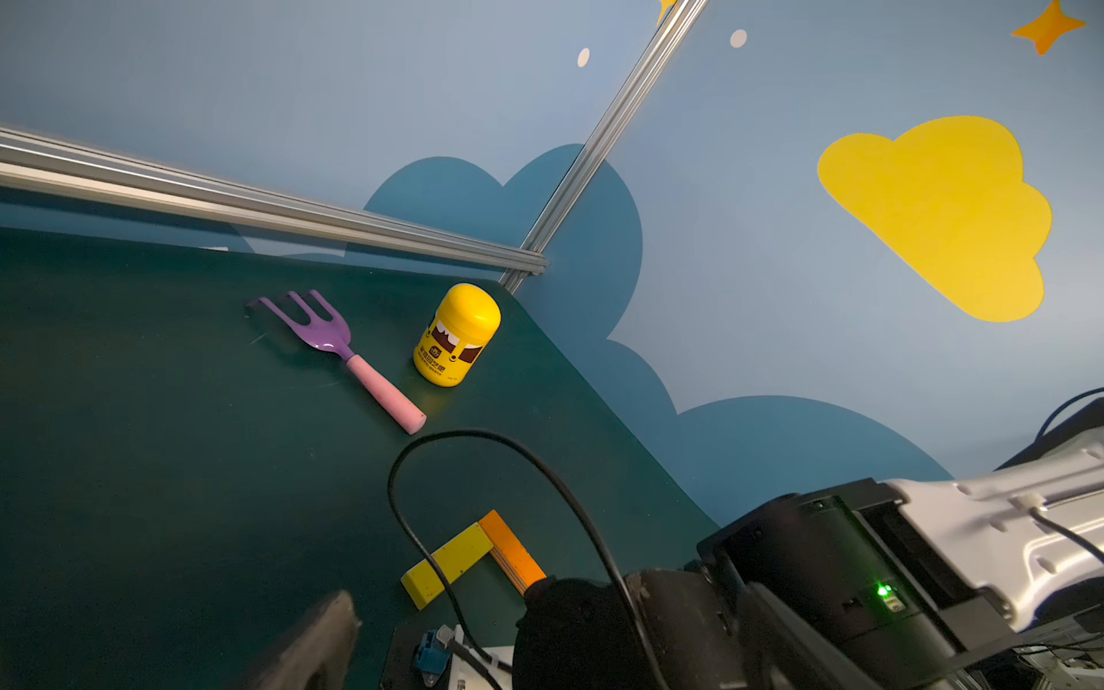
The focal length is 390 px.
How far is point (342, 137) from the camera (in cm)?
43.4
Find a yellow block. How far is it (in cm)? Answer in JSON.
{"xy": [469, 544], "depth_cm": 35.0}
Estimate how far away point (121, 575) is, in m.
0.218
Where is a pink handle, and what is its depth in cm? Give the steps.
Location: (388, 396)
Opposite edges: (351, 358), (420, 428)
Apparent span = sqrt((420 - 351)**2 + (428 - 358)**2) = 98 px
True span ~ 9.9 cm
Distance from the camera = focal length * true span / apparent span = 390 * 9.9 / 98 = 39.4 cm
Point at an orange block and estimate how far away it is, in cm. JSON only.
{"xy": [512, 556], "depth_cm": 37.0}
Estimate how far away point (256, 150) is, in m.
0.388
